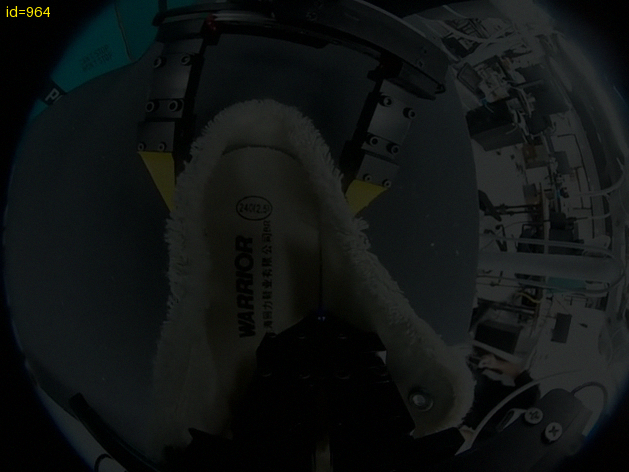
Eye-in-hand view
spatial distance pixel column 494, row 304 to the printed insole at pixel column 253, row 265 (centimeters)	108.4
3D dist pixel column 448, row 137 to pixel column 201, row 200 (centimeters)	26.5
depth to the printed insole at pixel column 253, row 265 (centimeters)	9.4
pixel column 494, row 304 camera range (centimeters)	69.5
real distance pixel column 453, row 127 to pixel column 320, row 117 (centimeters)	20.7
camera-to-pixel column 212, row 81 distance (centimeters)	9.7
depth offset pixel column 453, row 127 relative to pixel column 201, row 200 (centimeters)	13.2
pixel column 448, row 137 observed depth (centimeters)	19.7
